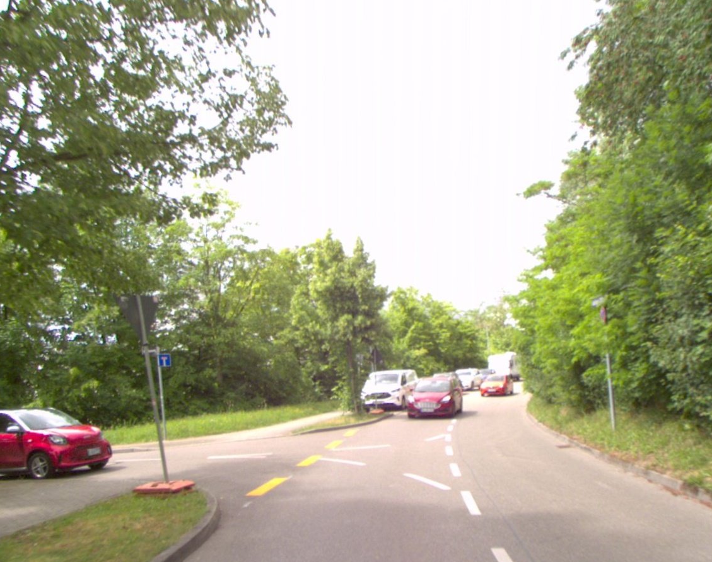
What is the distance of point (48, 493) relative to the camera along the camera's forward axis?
980cm

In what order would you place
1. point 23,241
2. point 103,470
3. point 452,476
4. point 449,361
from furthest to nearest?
1. point 449,361
2. point 103,470
3. point 452,476
4. point 23,241

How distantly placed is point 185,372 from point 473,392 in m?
21.5

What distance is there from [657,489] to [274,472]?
6.87 metres

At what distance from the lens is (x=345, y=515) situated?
703cm

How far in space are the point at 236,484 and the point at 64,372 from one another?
1886 centimetres

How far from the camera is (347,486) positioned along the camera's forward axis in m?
9.05

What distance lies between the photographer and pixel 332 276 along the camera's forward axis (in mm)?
22463

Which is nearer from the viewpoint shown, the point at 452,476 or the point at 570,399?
the point at 452,476

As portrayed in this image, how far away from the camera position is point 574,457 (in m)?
11.6

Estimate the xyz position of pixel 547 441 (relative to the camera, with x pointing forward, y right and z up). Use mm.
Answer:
(14455, 5030, -4192)

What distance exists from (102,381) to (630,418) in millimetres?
24752

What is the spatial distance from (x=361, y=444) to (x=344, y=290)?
27.2 ft

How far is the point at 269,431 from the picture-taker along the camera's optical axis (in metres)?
19.6

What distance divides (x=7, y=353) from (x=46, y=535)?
70.3 feet

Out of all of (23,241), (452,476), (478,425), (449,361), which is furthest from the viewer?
(449,361)

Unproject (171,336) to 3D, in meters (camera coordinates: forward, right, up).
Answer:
(27.66, -8.84, -2.79)

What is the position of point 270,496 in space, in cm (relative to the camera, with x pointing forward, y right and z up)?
(847, -133, -334)

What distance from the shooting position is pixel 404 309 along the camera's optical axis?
184ft

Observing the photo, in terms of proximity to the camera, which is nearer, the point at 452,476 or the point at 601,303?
the point at 452,476

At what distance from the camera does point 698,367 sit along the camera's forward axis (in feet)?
23.3

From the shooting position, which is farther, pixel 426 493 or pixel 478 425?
pixel 478 425

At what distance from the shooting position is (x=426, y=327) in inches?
2444
